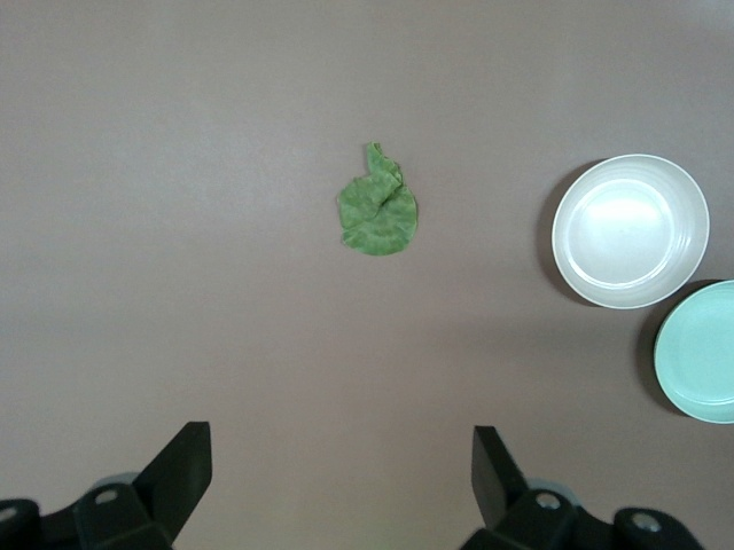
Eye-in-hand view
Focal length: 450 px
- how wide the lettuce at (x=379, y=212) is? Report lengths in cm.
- around 10.6 cm
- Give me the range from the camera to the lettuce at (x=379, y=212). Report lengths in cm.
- around 58.5 cm
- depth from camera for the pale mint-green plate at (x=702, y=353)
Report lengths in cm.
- around 60.0 cm
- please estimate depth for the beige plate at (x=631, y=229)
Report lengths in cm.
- around 57.6 cm
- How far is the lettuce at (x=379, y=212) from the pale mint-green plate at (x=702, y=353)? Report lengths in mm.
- around 480 mm
